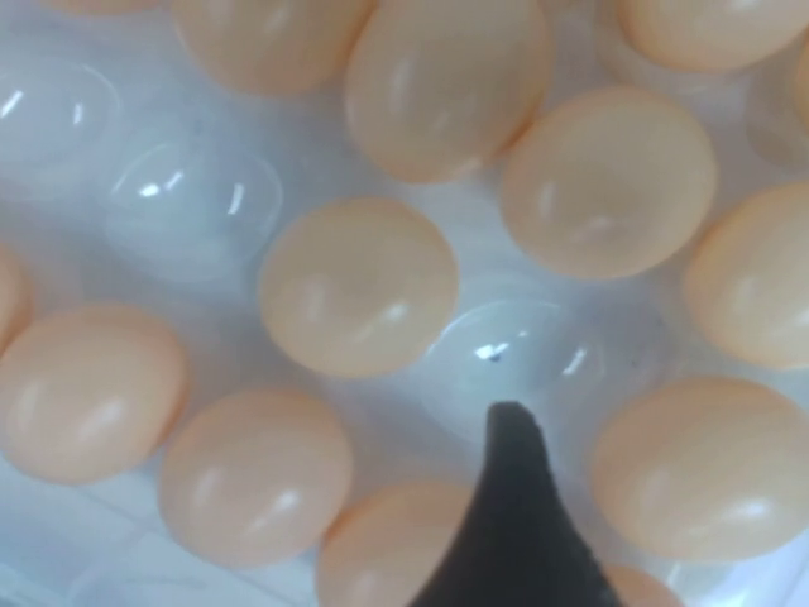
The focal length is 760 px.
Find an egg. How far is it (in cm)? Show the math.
Position in the image: (448, 79)
Endpoints: (346, 91), (545, 91)
Size in the image = 545 - 346 = 199 px
Physical size ≈ 4.4 cm
Depth = focal length · physical size / size in the image = 760 · 4.4 / 199 = 16.8 cm
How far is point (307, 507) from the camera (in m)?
0.181
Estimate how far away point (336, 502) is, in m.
0.187
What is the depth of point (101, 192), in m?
0.215
